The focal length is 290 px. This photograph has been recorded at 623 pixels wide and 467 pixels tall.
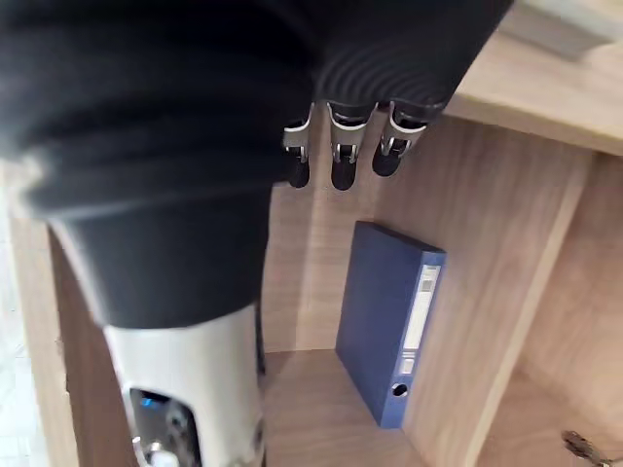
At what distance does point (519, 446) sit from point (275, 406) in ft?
1.172

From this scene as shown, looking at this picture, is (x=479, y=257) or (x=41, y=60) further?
(x=479, y=257)

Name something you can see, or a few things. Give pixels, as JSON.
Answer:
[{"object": "folder", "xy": [394, 321]}]

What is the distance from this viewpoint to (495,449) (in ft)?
1.315

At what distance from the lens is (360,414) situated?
43.6cm

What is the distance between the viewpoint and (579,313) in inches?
19.56

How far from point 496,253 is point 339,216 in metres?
0.267

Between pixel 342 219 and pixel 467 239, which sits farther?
pixel 342 219

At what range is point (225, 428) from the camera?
6.2 centimetres

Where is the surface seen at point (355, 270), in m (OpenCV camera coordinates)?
(0.093, 0.045, 0.514)

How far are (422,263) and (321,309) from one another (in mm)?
259

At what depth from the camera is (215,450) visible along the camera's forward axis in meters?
0.062

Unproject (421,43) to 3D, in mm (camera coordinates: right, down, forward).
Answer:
(27, -45, 65)

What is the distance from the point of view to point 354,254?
0.521 m

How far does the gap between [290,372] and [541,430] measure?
40.5 cm

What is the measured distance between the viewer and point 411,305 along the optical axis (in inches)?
14.20

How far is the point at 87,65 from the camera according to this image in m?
0.043

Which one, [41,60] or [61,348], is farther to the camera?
[61,348]
